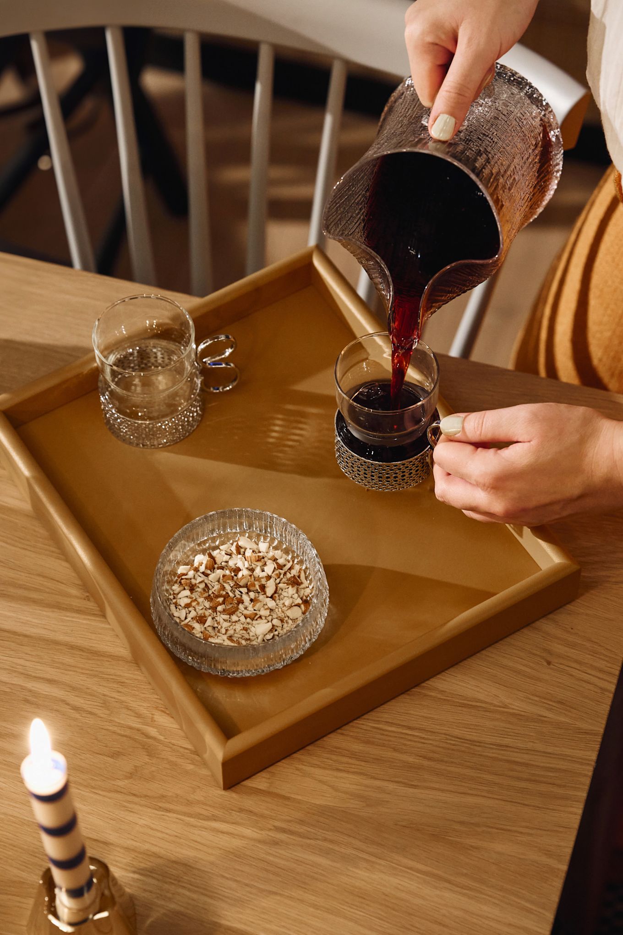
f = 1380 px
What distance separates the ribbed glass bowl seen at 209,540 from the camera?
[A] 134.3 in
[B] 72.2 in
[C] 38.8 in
C
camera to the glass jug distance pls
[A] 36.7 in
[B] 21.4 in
A
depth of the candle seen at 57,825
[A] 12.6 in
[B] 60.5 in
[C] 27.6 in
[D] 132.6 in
C
